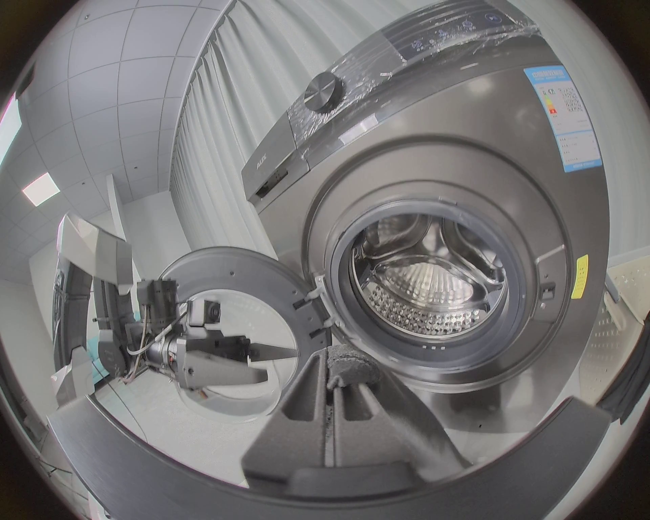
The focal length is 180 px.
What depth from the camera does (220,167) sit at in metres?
1.351

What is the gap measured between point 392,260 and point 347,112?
0.469m

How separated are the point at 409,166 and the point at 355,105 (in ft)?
0.324

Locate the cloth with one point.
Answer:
(352, 366)

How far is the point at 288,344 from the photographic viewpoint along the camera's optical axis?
14.31 inches

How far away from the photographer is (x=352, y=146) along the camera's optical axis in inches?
7.94

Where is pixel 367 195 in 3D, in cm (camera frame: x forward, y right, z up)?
(23.6, 6.0, 9.1)

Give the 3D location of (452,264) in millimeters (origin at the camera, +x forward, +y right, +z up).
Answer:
(435, 362, -12)

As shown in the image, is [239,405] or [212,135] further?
[212,135]

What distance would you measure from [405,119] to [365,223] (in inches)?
5.66

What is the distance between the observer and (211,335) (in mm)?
170

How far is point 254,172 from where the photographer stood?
0.340 m

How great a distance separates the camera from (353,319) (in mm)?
364

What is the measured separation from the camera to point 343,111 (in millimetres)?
178

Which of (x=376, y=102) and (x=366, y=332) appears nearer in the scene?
(x=376, y=102)

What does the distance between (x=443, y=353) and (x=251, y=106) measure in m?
1.527

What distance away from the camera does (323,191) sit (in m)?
0.269

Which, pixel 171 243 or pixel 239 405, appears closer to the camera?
pixel 239 405
